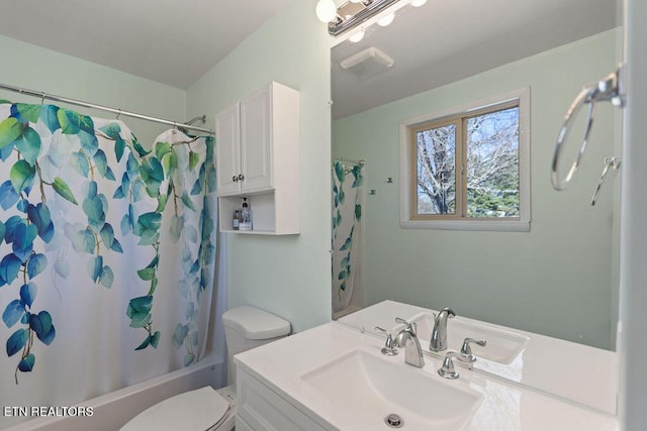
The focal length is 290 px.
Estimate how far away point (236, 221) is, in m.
1.737
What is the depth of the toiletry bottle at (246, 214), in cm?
169.6
